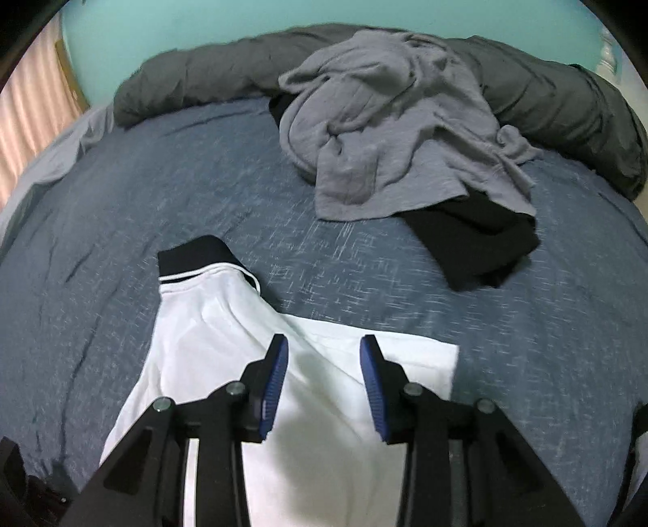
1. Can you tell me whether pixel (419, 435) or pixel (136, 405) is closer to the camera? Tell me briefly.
Looks like pixel (419, 435).
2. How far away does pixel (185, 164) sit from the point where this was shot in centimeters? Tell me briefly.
Roughly 35.2 centimetres.
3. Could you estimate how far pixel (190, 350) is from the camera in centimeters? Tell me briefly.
Roughly 14.2 centimetres.
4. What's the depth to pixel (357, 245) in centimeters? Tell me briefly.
Around 23.2 centimetres.
